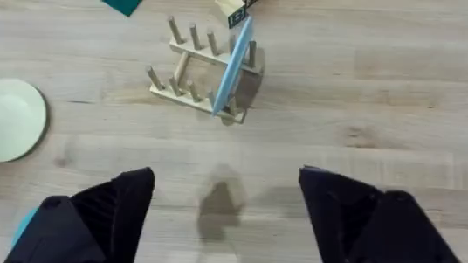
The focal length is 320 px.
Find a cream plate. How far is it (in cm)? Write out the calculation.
Position in the image: (8, 100)
Opposite edges: (1, 161), (13, 79)
Apparent size = sqrt((13 - 1)**2 + (161 - 79)**2) = 83 px
True size ~ 11.5 cm
Distance = focal length * true size / apparent size = 320 * 11.5 / 83 = 44.3 cm
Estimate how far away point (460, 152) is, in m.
0.389
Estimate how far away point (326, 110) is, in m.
0.409
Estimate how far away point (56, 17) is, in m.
0.459
